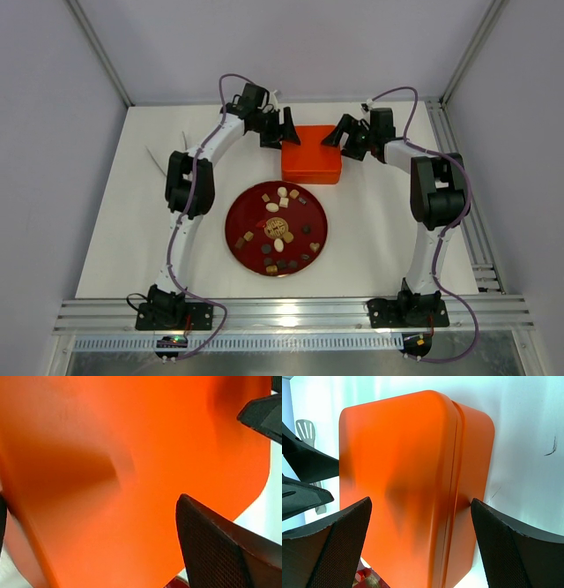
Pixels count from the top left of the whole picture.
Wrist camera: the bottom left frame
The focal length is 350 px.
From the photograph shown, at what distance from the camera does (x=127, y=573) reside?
0.612ft

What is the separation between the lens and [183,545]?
14.2cm

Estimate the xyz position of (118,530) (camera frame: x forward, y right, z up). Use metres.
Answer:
(0.171, -0.011, -0.024)

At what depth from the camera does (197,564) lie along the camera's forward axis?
12.4 centimetres

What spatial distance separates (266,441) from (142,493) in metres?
0.121

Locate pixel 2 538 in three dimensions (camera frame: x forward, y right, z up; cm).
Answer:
(13.3, -5.5, -2.3)

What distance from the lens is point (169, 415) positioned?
173 millimetres

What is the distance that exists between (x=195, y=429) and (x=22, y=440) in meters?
0.102

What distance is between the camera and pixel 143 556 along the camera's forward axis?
19.1 centimetres

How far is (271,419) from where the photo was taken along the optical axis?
18.3cm

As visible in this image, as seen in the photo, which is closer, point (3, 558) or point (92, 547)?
point (92, 547)

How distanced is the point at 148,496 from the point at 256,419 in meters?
0.069

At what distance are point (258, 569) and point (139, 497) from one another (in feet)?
0.323

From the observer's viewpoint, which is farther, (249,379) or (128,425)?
(249,379)

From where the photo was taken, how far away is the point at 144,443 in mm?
166

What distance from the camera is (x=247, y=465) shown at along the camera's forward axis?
24.1 centimetres

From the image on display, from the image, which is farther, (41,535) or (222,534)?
(41,535)

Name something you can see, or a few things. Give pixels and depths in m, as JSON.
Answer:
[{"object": "box", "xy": [108, 406], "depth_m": 0.143}]
